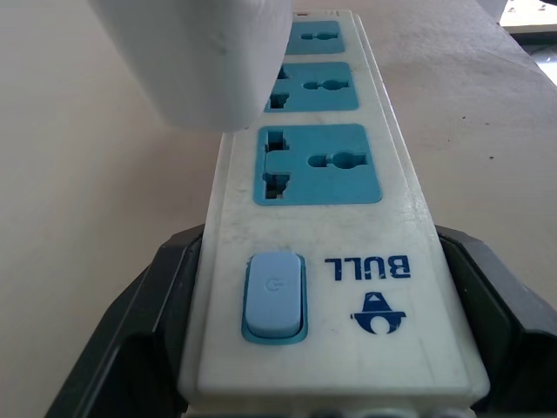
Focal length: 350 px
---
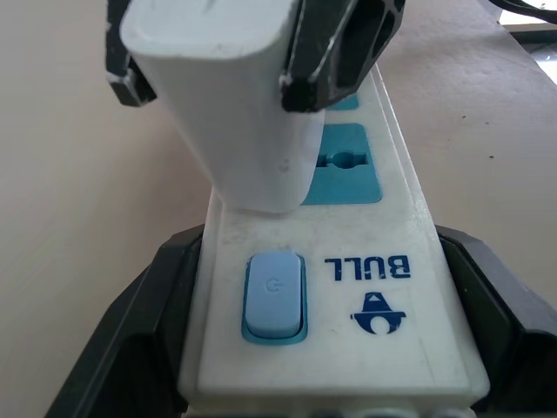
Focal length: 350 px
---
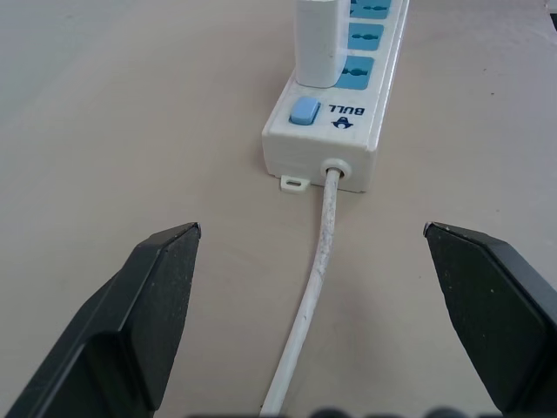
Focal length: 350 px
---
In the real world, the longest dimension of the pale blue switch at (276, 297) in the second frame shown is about 1.9 cm.
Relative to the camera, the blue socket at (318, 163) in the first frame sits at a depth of 9.9 cm.
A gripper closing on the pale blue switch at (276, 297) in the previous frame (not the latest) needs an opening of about 1.2 cm.
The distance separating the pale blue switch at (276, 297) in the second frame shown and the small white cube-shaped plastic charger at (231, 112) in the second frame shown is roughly 3.9 cm.
